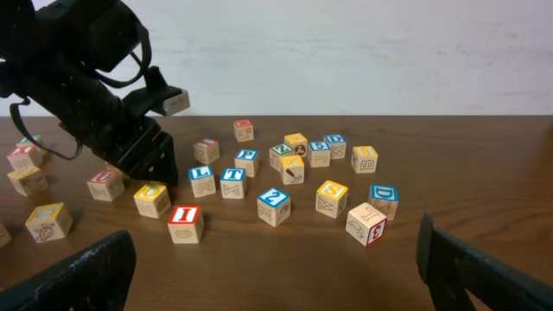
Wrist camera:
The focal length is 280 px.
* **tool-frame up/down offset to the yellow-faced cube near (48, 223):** Down 128 mm.
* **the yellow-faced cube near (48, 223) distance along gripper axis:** 176 mm.
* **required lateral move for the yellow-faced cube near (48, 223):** Left.
